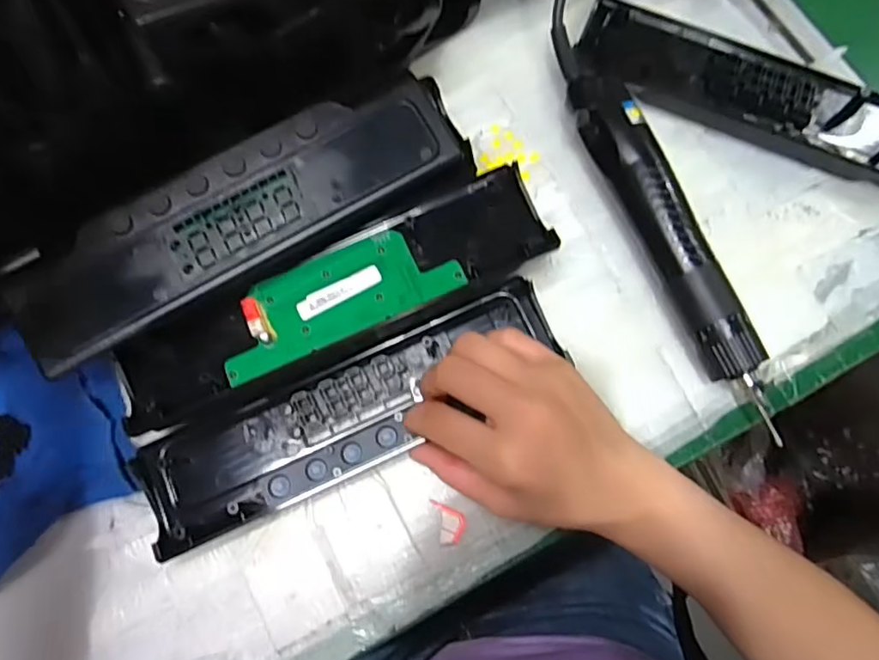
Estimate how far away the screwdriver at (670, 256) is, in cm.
33.8
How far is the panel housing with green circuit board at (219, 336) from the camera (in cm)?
32.7
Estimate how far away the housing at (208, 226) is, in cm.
31.2
